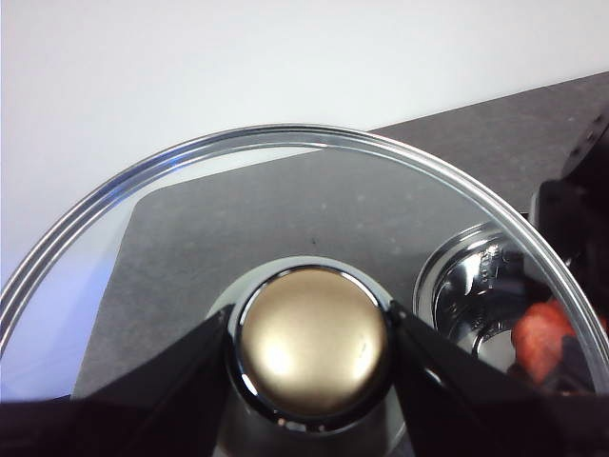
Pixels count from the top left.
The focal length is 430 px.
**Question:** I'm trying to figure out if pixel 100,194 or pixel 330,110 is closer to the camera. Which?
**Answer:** pixel 100,194

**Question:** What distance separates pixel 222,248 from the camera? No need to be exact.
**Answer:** 28 in

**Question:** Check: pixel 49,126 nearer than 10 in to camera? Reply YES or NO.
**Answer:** NO

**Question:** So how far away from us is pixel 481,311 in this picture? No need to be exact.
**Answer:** 15 in

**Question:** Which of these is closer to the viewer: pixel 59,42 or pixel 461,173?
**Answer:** pixel 461,173

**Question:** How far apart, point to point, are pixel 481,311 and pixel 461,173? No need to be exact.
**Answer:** 10 in

